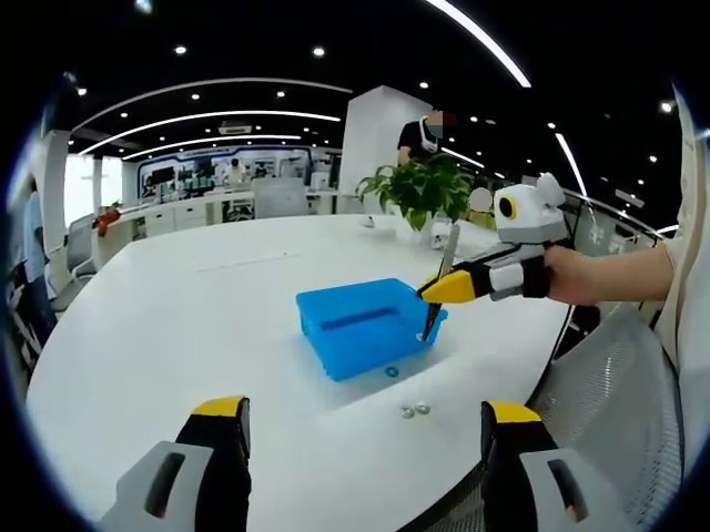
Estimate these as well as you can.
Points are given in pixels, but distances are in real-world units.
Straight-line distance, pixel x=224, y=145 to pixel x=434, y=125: 467.8 centimetres.
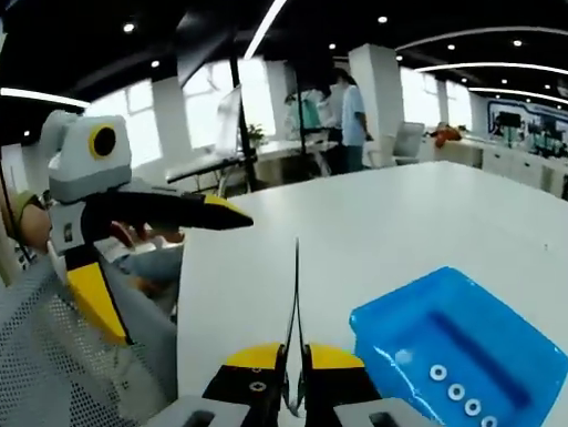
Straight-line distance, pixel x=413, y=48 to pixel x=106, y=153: 495.1 centimetres.
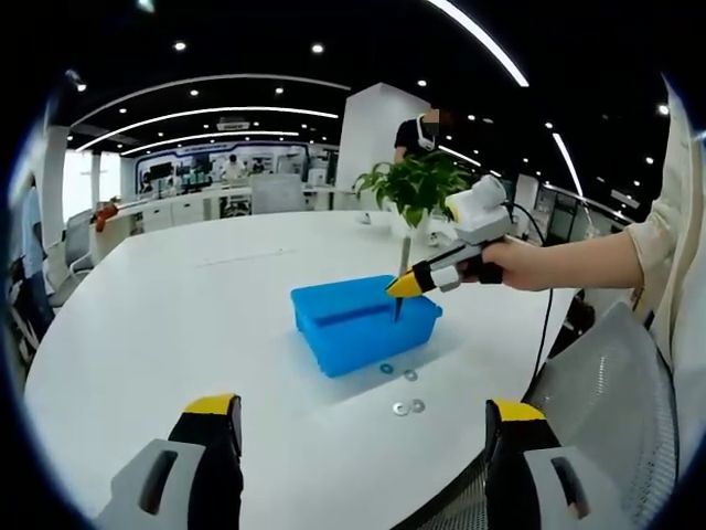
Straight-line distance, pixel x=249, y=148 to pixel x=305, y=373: 532.2 centimetres.
